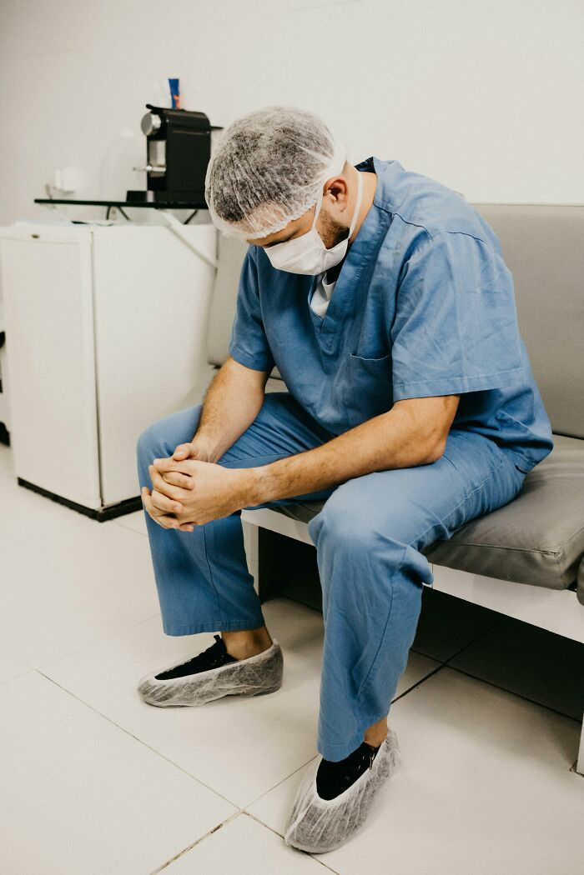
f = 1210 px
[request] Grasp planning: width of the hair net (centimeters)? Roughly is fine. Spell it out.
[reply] twenty-four centimetres
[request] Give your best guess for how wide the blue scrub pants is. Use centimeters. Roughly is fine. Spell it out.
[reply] fifty-nine centimetres
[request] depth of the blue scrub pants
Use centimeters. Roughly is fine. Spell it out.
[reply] one hundred eighty-six centimetres
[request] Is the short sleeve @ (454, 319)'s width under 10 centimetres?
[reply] nope
